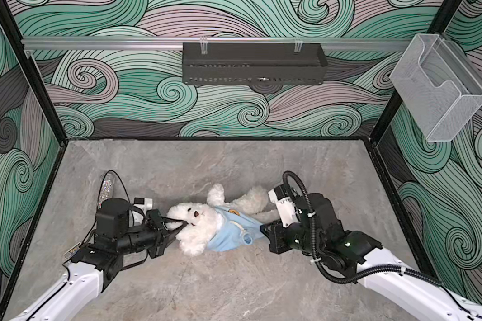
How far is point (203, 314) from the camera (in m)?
0.83
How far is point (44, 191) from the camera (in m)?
1.14
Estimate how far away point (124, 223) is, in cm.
66.5
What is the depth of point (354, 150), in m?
1.21
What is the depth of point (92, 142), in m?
1.23
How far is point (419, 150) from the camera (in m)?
1.03
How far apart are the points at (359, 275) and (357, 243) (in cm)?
5.6
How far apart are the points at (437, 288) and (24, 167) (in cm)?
107.3
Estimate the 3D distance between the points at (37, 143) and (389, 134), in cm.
123.3
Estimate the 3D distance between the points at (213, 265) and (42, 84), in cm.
79.9
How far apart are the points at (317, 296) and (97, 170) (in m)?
0.79
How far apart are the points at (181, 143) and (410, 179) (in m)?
0.78
